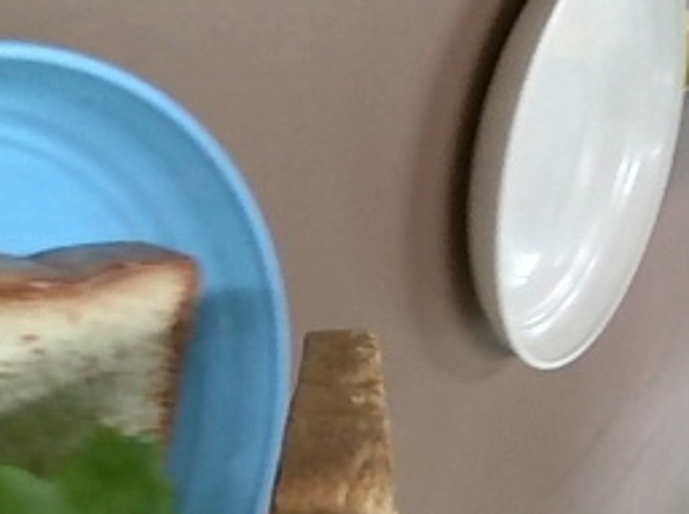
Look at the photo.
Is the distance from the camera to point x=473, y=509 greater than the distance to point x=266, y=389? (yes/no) yes
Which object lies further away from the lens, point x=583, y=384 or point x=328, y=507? point x=583, y=384
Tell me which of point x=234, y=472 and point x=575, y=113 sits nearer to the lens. point x=234, y=472
